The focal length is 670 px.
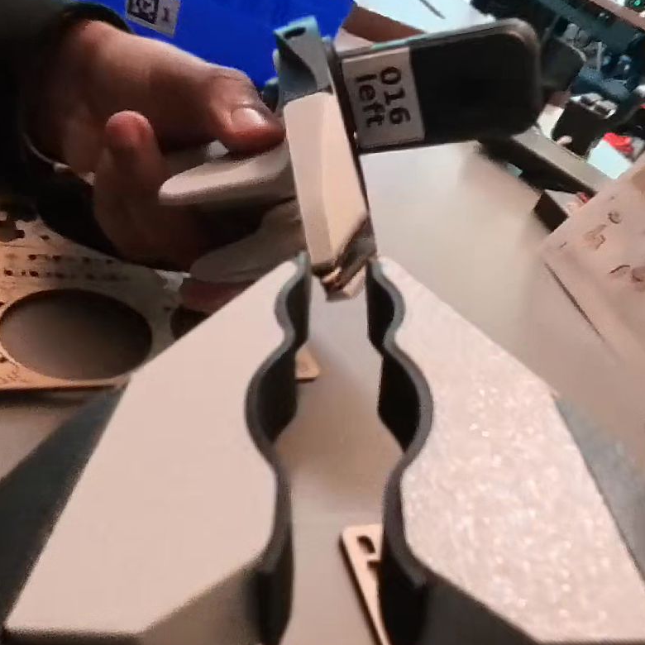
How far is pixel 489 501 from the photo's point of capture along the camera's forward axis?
0.077 m

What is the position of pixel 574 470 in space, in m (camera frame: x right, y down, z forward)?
(0.031, 0.018, 0.081)

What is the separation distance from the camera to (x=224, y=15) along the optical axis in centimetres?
49.6

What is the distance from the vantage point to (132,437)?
87mm

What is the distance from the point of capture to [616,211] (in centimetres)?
44.3

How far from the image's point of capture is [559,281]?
458 millimetres

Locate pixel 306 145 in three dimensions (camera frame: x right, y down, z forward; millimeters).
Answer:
(-3, -47, 176)

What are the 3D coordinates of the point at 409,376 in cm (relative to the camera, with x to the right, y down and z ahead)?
(1.4, 0.8, 9.9)

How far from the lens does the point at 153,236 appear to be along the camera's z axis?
0.819 ft

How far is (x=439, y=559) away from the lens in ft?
0.232

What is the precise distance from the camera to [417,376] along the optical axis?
0.098 m

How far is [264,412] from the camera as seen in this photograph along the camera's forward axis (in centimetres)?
9.6
